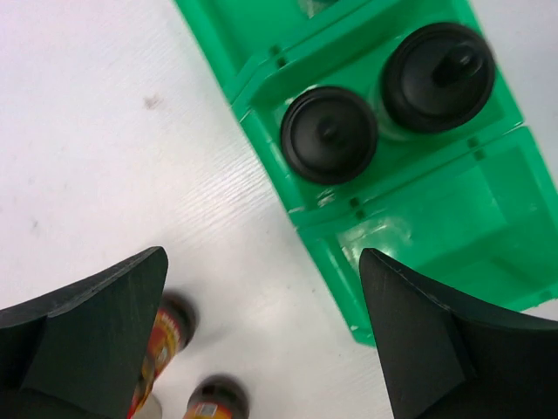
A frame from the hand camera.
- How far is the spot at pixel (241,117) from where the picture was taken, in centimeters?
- 28.2 cm
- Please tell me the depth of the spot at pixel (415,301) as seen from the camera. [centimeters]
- 9.1 cm
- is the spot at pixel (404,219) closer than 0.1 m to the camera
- no
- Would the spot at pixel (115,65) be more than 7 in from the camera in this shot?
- yes
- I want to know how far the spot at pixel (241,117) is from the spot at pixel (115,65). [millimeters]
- 154 mm
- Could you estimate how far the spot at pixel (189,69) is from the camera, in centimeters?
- 32.3 cm
